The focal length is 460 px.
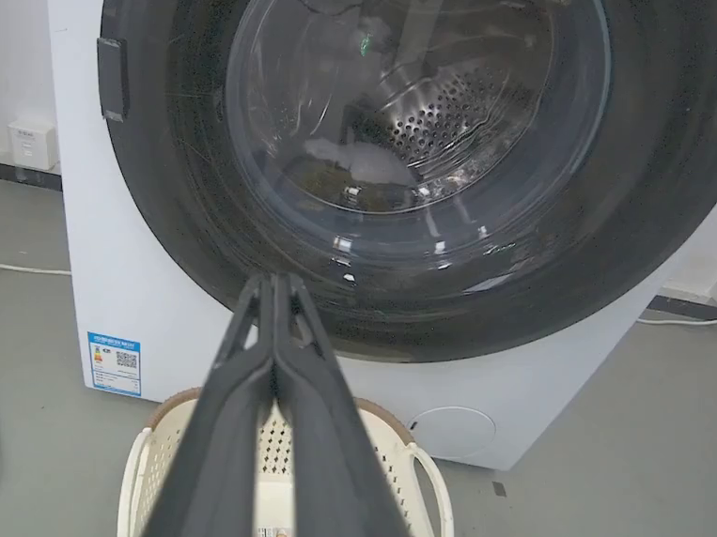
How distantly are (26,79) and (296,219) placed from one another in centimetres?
82.2

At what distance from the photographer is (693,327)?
1195mm

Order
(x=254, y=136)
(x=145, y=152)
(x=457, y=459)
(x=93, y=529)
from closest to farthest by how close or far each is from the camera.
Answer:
(x=145, y=152)
(x=254, y=136)
(x=93, y=529)
(x=457, y=459)

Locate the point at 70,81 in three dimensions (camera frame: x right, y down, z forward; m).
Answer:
(-0.245, -0.161, 0.354)

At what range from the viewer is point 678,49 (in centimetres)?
34.6

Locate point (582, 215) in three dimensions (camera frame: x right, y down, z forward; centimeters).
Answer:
(18.2, -4.4, 41.0)

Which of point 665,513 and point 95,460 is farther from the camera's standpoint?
point 665,513

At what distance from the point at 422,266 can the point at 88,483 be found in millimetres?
474

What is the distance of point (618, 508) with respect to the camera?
72.6 cm

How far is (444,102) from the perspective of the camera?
0.42 m

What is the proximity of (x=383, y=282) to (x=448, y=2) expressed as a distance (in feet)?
0.80

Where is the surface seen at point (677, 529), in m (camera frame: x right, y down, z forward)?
(0.456, 0.376, 0.725)

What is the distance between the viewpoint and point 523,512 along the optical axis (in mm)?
677

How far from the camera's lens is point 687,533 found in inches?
28.48

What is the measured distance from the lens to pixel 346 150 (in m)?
0.45

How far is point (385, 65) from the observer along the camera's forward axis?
402 mm

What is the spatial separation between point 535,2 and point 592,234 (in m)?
0.19

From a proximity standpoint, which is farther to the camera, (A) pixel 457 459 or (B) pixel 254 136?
(A) pixel 457 459

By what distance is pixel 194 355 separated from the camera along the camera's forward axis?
0.55 metres

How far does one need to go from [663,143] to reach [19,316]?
33.80 inches

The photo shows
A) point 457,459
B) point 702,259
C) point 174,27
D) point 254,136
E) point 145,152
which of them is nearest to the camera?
point 174,27

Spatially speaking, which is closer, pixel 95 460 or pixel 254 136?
pixel 254 136

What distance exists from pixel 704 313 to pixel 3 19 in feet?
5.54
